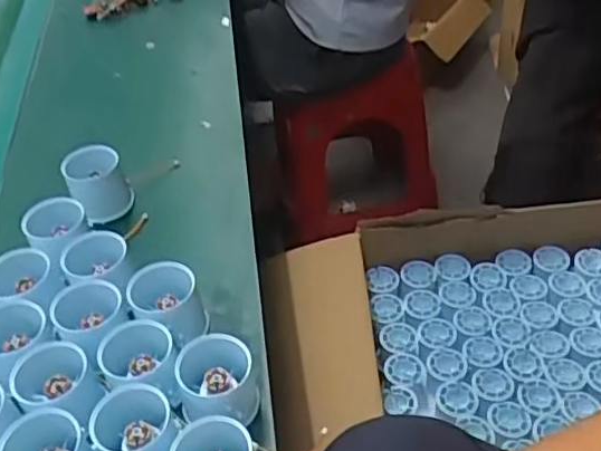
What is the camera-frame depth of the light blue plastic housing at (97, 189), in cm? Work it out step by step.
Edge pixels: (81, 147), (114, 221)
Real span parallel to the image plane ≈ 7.6 cm
Span in pixels = √((114 − 81)² + (221 − 147)²) = 81 px
Focal length ≈ 690 px
Depth = focal length × real span ÷ span in pixels = 690 × 7.6 ÷ 81 = 64.7 cm
